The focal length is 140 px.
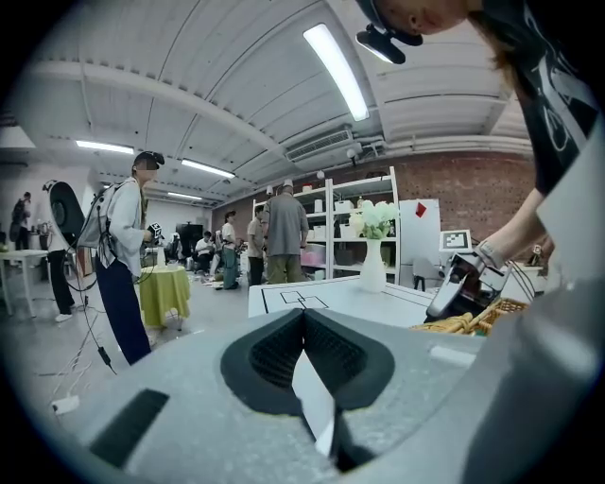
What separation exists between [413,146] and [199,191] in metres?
6.299

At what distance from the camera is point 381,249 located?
2.010 m

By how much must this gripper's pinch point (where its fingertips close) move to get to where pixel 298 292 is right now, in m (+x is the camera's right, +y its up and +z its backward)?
(-0.026, -0.144, -0.397)

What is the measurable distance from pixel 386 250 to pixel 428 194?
133.2 centimetres

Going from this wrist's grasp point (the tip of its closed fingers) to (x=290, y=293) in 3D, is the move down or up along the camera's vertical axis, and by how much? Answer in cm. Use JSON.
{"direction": "down", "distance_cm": 14.4}

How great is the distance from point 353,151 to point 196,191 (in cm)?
529.5

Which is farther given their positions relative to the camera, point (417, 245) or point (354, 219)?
point (417, 245)

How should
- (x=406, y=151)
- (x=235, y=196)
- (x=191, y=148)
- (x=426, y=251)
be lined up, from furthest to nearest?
(x=235, y=196)
(x=191, y=148)
(x=406, y=151)
(x=426, y=251)

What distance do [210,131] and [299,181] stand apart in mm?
2305

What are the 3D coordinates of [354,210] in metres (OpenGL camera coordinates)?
(0.775, 0.439, -2.087)

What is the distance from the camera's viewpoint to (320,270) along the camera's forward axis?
2256 millimetres

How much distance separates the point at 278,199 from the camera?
1608 mm

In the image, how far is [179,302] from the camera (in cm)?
112.1

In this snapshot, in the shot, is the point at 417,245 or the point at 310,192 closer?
the point at 417,245

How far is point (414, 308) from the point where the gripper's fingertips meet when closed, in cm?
40.9

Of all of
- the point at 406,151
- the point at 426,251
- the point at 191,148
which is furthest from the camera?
the point at 191,148

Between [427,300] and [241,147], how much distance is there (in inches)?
140.33

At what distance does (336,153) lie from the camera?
242.7cm

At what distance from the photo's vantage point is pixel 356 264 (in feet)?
7.145

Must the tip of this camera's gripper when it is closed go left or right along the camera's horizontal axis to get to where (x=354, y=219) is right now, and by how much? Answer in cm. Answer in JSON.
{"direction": "right", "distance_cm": 19.0}

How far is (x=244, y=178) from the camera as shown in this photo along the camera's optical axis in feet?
13.416

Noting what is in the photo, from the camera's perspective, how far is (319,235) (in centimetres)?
242.9

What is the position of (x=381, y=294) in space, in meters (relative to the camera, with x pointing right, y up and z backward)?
(0.288, -0.205, -0.468)

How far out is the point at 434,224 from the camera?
1.454m

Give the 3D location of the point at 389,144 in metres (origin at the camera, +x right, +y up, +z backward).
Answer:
(1.474, 1.617, -1.944)

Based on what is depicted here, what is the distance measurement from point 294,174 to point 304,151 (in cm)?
111.7

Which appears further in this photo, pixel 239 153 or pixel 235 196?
pixel 235 196
